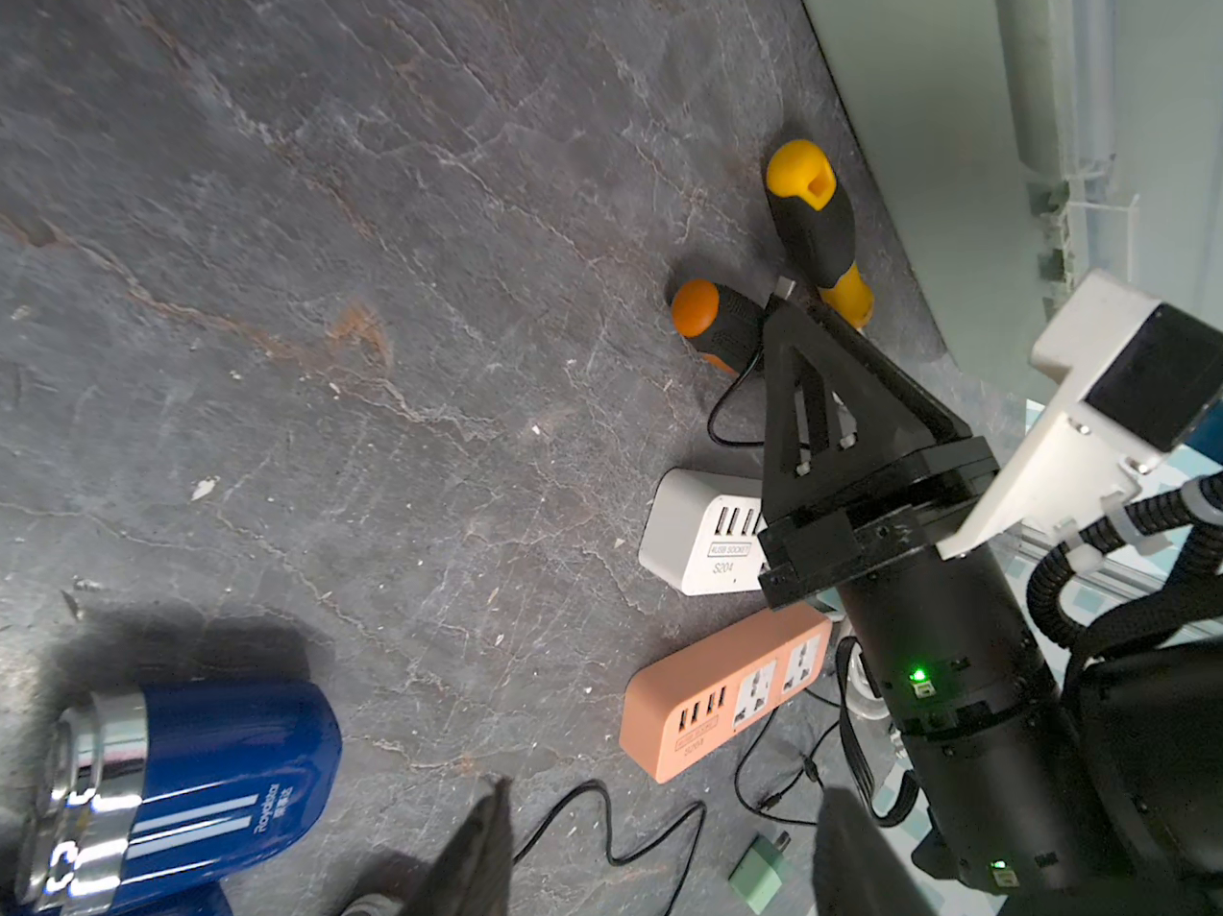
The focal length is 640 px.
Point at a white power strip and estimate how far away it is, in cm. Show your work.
Pixel: (703, 552)
Endpoints: (697, 595), (714, 475)
Span in pixels = √((714 − 697)² + (595 − 475)²) = 121 px
Actual span ≈ 5.4 cm
Distance = focal length × actual span / span in pixels = 640 × 5.4 / 121 = 28.6 cm
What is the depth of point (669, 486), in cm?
30.5
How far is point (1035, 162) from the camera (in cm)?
24.1
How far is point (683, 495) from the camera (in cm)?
29.8
